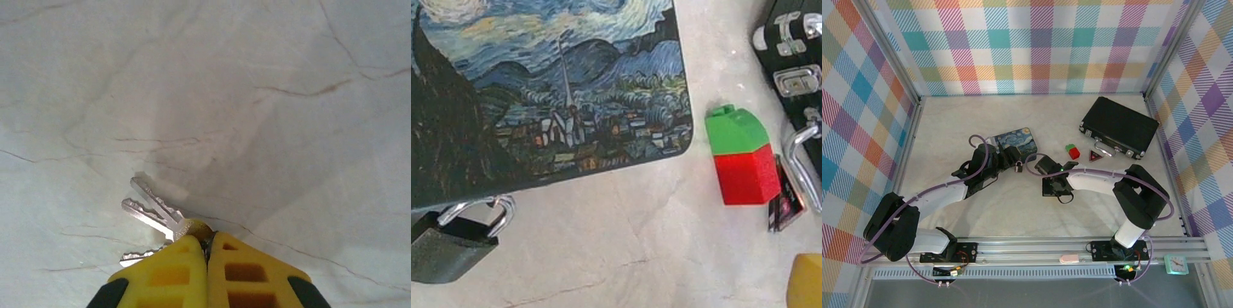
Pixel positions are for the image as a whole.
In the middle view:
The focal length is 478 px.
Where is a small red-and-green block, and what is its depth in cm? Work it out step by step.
Pixel: (744, 159)
Edge pixels: (715, 162), (770, 148)
Span in pixels = √((770 − 715)² + (162 − 148)²) = 57 px
Physical span ≈ 4.1 cm
Distance = focal length × physical span ÷ span in pixels = 478 × 4.1 ÷ 57 = 34.4 cm
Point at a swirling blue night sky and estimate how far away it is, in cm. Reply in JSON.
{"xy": [449, 5], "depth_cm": 13.0}
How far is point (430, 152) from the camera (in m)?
0.120
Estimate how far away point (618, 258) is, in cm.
26.8
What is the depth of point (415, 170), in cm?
11.6
